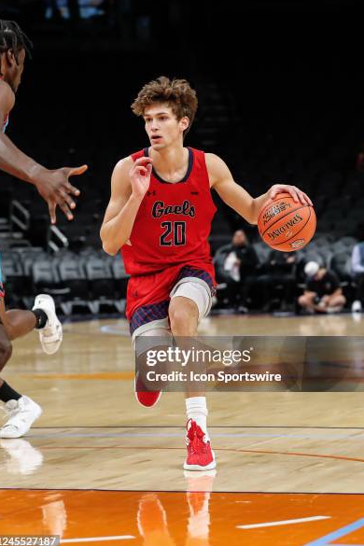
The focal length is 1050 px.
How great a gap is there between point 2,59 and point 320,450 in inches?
100

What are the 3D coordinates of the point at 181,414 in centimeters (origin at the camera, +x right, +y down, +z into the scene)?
(0, 94, 693)

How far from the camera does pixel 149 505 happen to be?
13.9ft

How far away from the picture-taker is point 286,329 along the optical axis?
13694 millimetres

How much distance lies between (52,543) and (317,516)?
1.02 m

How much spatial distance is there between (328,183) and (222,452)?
18074mm

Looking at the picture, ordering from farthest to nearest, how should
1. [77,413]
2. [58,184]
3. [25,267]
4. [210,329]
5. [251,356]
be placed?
[25,267] > [210,329] > [251,356] > [77,413] > [58,184]

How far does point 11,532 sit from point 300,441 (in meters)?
2.32

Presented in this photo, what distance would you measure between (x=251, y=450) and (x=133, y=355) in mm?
5887

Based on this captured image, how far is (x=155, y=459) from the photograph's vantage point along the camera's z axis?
17.4ft

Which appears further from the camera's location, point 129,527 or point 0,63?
point 0,63

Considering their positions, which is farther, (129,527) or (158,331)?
(158,331)

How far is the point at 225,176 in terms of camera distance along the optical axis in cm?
562

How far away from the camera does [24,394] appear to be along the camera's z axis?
8118mm

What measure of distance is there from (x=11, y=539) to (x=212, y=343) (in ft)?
27.4

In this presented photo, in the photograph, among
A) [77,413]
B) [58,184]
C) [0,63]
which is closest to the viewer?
[58,184]

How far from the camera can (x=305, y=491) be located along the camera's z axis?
4443 millimetres

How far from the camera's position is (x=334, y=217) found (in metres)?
21.4

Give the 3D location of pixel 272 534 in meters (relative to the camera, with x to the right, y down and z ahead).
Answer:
(0.32, 0.93, 3.72)

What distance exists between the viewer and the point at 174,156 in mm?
5494

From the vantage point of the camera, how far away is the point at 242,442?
575cm

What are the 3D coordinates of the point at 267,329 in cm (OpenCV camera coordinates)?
(114, 74, 1391)

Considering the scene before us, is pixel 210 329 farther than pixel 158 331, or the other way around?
pixel 210 329
